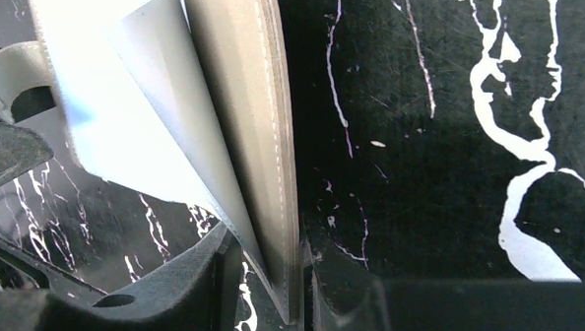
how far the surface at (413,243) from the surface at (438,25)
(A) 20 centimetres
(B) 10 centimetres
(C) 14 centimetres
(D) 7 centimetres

D

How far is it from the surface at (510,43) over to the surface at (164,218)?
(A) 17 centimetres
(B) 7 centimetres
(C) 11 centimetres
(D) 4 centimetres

A

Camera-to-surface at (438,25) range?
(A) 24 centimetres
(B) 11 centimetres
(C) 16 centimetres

B

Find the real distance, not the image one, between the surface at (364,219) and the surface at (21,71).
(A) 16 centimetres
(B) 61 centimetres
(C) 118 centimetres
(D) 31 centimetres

A

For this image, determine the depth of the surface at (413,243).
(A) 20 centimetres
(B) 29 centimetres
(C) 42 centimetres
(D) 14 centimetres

D

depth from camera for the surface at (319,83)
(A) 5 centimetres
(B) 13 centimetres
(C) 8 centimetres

B

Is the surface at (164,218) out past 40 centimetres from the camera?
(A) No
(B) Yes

A

